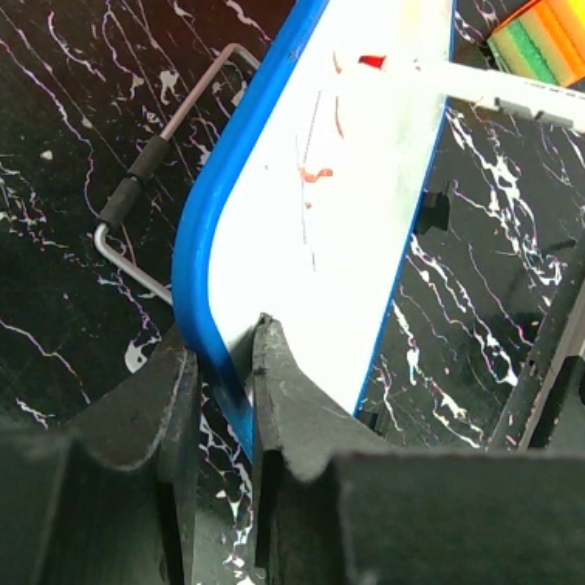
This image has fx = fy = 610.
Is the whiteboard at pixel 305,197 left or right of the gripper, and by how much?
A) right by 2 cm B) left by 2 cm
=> A
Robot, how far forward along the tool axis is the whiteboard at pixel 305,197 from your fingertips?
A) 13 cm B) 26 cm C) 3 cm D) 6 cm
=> C
